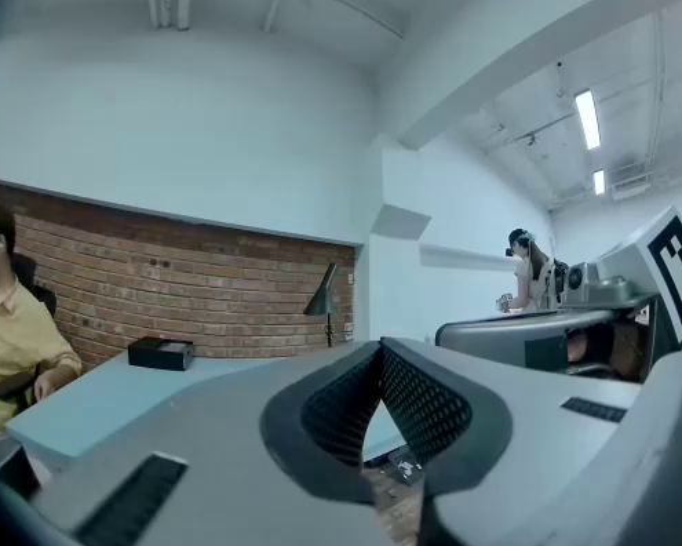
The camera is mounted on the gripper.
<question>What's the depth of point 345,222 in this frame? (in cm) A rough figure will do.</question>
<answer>Approx. 120 centimeters</answer>
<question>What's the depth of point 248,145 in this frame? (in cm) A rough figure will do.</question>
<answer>Approx. 98 centimeters</answer>
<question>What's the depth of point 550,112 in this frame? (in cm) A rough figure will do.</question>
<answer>Approx. 124 centimeters</answer>
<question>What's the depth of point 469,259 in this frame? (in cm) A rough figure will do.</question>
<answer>Approx. 188 centimeters</answer>
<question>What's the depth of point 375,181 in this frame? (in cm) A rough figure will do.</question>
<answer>Approx. 114 centimeters</answer>
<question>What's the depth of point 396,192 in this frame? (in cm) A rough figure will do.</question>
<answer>Approx. 110 centimeters</answer>
